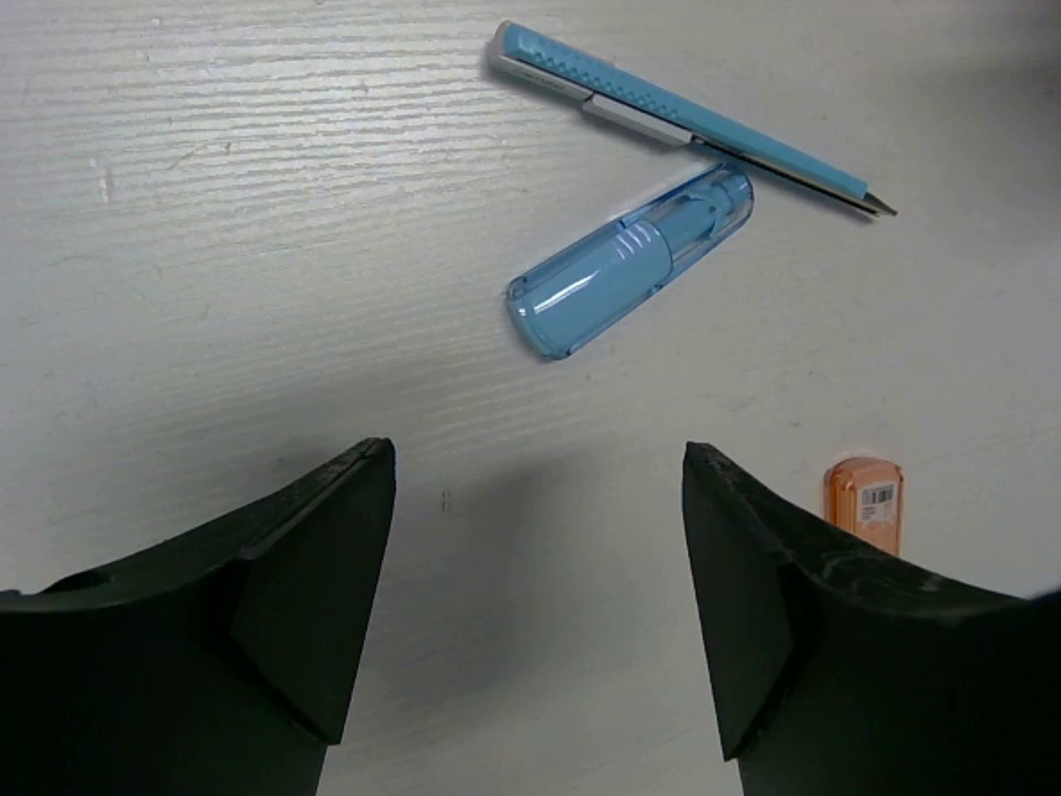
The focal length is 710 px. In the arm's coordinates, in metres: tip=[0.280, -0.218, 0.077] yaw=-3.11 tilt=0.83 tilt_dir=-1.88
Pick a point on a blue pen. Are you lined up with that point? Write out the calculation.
Blue pen: pixel (612, 94)
Going straight down, the gripper lands at: (467, 410)
Offset right in the image ≈ 0.038 m
Offset up in the image ≈ 0.090 m
Image right, in the arm's axes = (cos(yaw), sin(yaw)) = (cos(-3.11), sin(-3.11)) = (-1.000, -0.032)
Image up, in the arm's axes = (-sin(yaw), cos(yaw)) = (0.032, -1.000)
Move = offset right · image right + offset up · image up = 0.038 · (-1.000, -0.032) + 0.090 · (0.032, -1.000) = (-0.035, -0.091) m
Target = tip + move = (0.280, -0.218) + (-0.035, -0.091) = (0.245, -0.309) m
Distance to move = √((-0.035)² + (-0.091)²) = 0.097 m
Lined up (within 0.02 m)? 0.097 ≥ 0.02, so no
